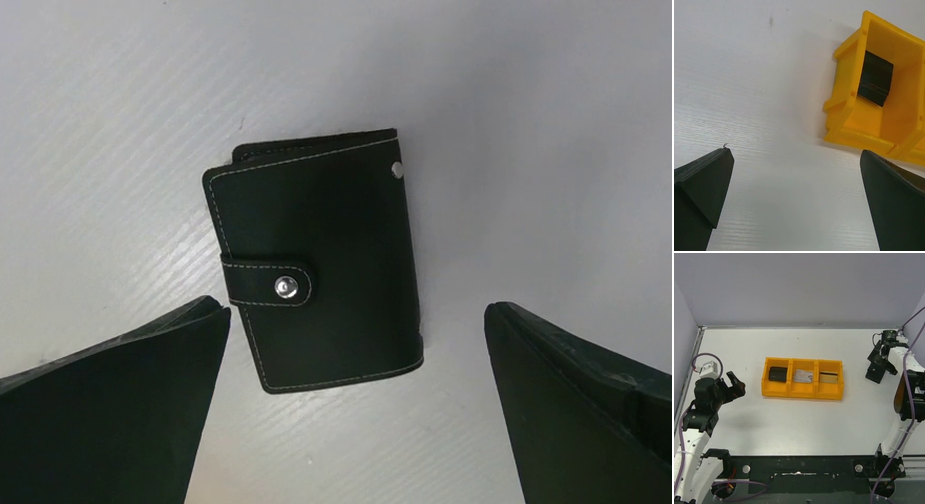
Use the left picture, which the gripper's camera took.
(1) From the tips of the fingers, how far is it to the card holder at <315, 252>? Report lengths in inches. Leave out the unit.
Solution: 2.0
